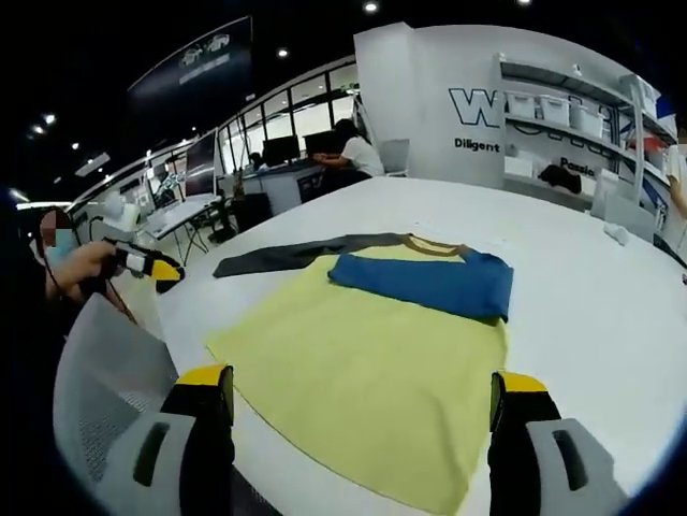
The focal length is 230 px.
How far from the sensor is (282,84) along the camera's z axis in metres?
1.308

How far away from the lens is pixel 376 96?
23.18 inches

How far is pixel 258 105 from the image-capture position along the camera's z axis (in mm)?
1410

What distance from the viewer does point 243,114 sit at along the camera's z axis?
1451 mm
